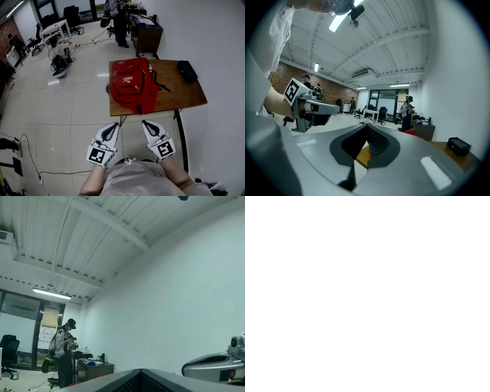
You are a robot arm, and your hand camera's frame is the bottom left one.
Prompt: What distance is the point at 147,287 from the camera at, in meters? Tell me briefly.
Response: The point at 147,287 is at a depth of 1.58 m.

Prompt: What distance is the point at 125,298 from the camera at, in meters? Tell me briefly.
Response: The point at 125,298 is at a depth of 1.95 m.

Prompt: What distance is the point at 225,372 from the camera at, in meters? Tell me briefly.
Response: The point at 225,372 is at a depth of 0.09 m.

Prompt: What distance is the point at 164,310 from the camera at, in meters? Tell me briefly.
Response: The point at 164,310 is at a depth of 1.18 m.

